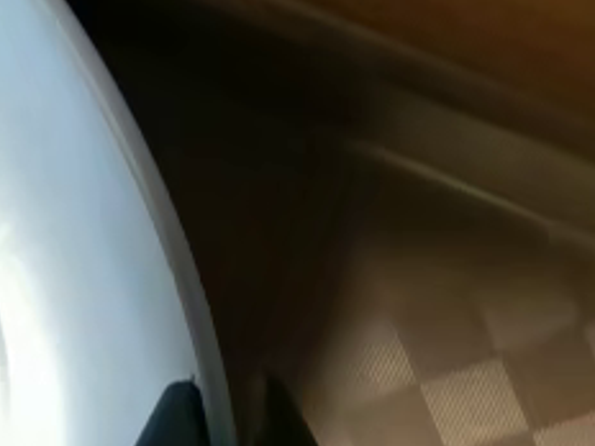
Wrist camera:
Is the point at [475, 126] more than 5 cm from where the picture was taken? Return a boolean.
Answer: true
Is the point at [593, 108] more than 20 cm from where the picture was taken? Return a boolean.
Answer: false
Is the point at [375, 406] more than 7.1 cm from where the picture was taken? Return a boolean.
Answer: true
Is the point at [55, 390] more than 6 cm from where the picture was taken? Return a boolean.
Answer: true
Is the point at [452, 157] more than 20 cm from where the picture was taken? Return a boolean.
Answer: false
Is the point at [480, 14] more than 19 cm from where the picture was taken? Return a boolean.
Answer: false
